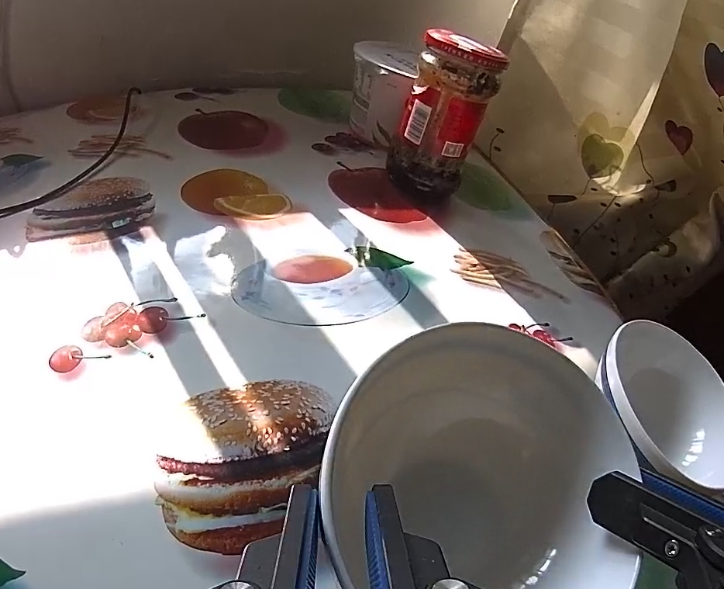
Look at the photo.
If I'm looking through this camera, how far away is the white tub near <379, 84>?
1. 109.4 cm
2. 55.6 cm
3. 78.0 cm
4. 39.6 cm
4. 39.6 cm
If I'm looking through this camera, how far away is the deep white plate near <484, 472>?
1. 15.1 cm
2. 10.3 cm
1. 15.1 cm
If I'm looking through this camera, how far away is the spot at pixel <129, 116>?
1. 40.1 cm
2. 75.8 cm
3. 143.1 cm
1. 40.1 cm
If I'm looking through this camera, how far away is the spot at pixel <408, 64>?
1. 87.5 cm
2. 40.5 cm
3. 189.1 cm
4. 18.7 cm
2. 40.5 cm
